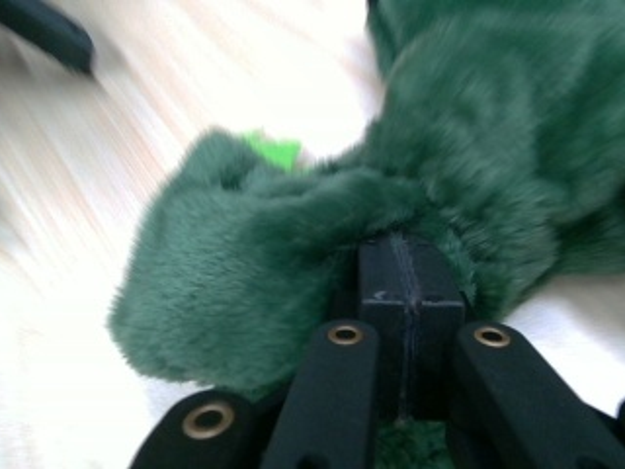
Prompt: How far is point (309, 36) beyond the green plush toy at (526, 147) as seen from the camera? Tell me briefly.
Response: Approximately 0.089 m.

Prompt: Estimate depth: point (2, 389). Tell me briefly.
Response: Estimated at 0.140 m.

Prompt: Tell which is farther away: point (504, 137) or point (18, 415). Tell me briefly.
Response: Point (18, 415) is further.

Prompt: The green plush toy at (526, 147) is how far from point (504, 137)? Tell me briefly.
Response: About 0.006 m.

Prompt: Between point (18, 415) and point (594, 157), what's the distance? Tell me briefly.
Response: Best guess: 0.176 m.

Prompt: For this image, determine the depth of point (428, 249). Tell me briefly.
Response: Close to 0.089 m.

